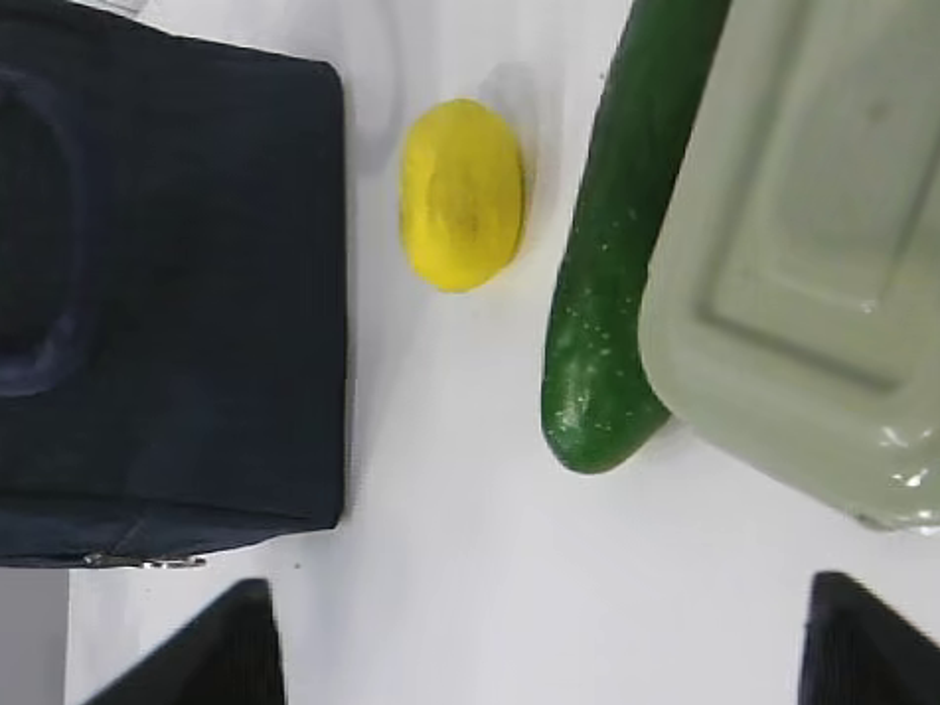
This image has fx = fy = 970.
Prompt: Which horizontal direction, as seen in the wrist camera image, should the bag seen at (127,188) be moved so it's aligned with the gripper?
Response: right

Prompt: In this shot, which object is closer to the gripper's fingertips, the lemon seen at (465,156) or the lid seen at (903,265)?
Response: lid

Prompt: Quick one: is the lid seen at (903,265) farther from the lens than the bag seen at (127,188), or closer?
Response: closer

